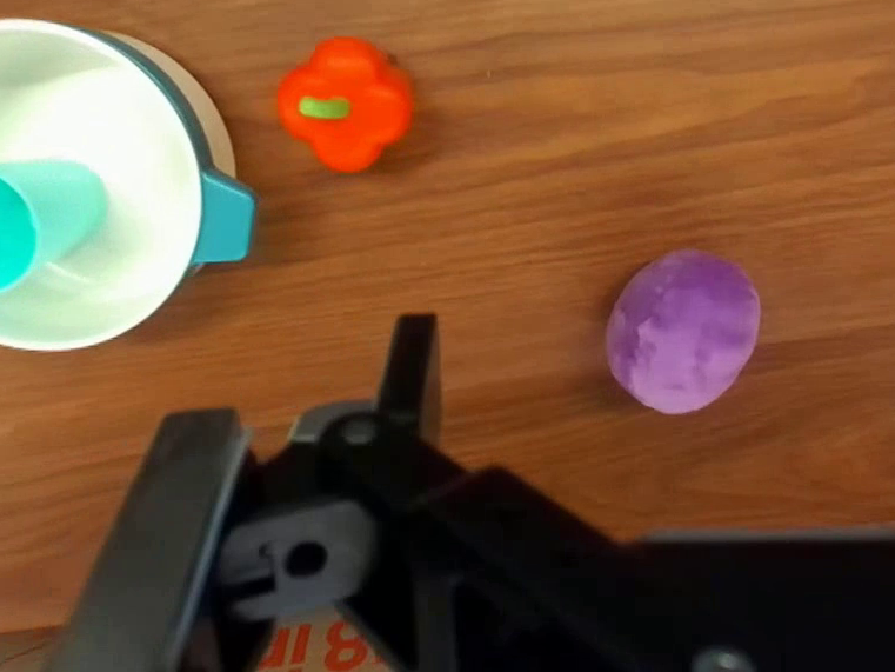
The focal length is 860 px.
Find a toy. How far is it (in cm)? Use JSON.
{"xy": [685, 331], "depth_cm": 34.9}
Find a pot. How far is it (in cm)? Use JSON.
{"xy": [124, 106], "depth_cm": 36.8}
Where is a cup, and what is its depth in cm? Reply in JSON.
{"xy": [6, 223], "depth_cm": 31.7}
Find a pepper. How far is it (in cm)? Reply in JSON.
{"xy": [346, 106], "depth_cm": 31.5}
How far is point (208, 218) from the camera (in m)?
0.327
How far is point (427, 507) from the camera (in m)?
0.094
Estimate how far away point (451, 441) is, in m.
0.414
